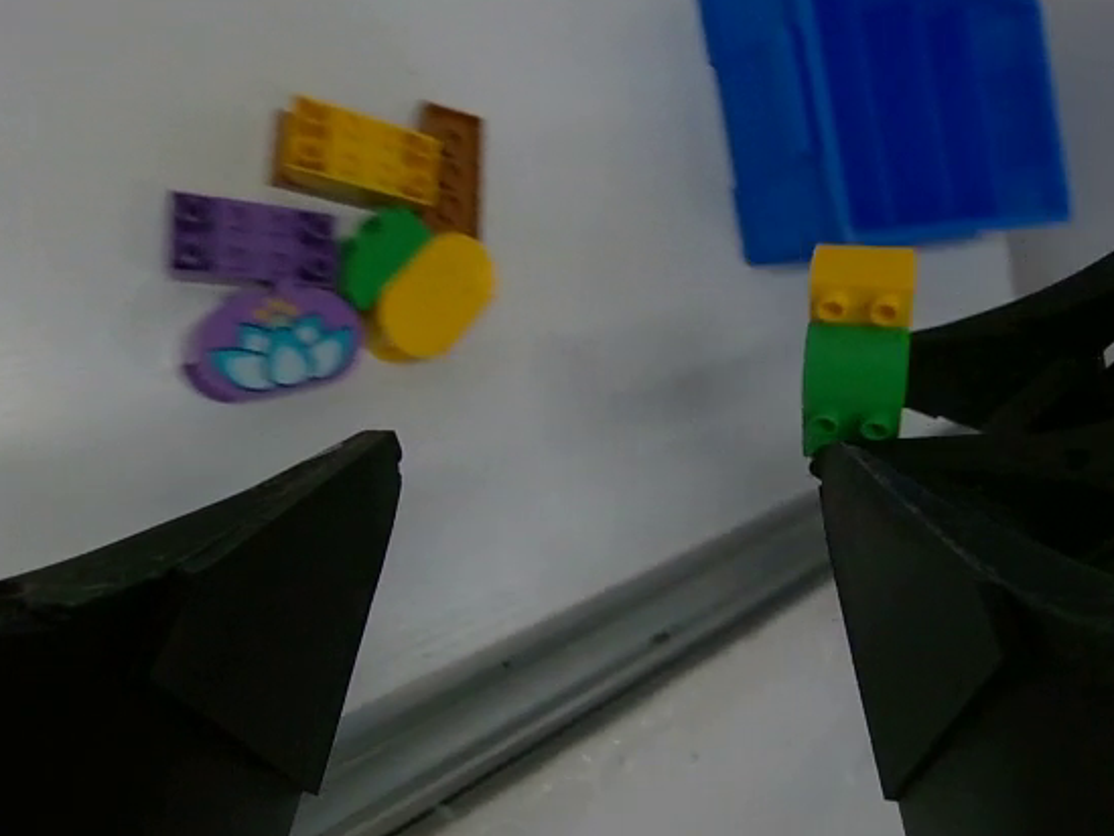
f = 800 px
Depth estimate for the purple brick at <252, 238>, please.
Around 12.3 inches.

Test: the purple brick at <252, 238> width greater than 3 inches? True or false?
False.

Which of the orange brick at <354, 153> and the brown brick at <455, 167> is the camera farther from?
The brown brick.

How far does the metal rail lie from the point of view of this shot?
Around 17.1 inches.

